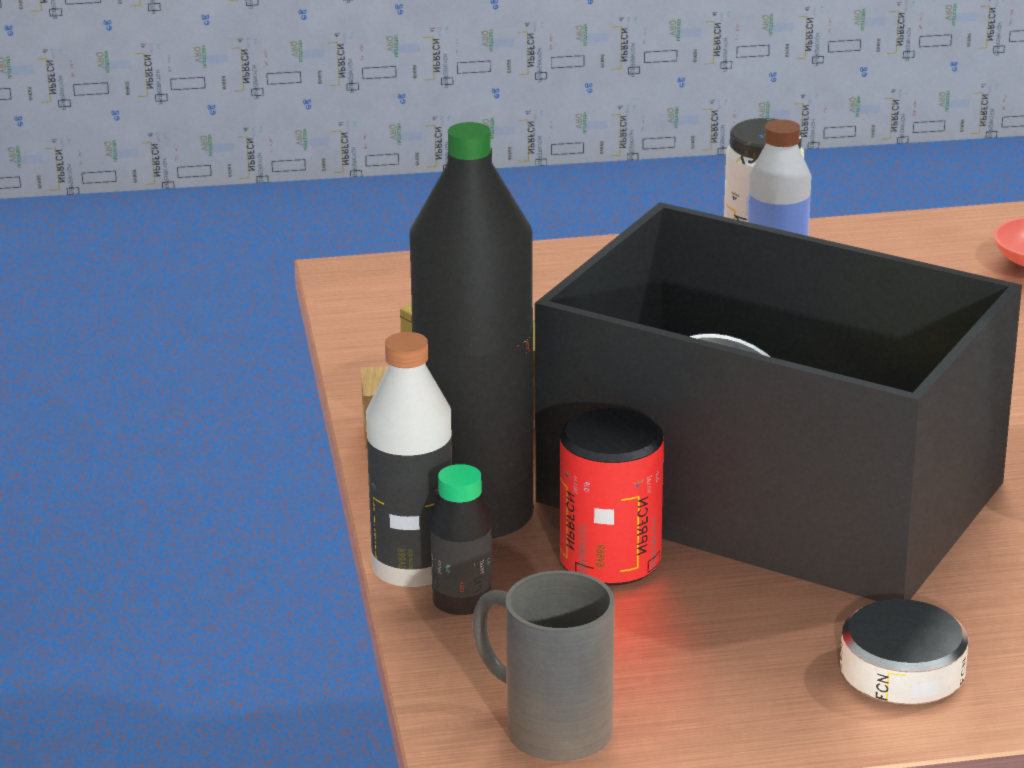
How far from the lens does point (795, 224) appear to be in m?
2.260

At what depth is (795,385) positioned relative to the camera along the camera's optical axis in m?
1.829

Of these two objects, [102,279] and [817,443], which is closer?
[817,443]

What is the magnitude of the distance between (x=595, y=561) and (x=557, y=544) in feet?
0.222

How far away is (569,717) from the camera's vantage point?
169.5 centimetres

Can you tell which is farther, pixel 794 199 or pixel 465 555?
pixel 794 199

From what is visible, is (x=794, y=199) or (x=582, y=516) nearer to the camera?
(x=582, y=516)

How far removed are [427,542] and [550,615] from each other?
0.562 feet

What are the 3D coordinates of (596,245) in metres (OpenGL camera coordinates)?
(0.077, 0.126, -2.389)

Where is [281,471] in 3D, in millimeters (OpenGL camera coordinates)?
(-313, -119, -3557)

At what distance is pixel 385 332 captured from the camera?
224.2cm

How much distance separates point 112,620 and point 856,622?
163.4 cm

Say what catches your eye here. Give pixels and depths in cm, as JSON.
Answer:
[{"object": "can", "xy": [611, 495], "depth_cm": 185.2}]

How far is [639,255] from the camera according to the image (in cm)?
203.8

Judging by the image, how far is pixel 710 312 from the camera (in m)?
2.077

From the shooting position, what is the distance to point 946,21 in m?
4.413

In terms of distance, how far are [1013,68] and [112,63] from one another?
4.984 feet

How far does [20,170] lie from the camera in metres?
4.322
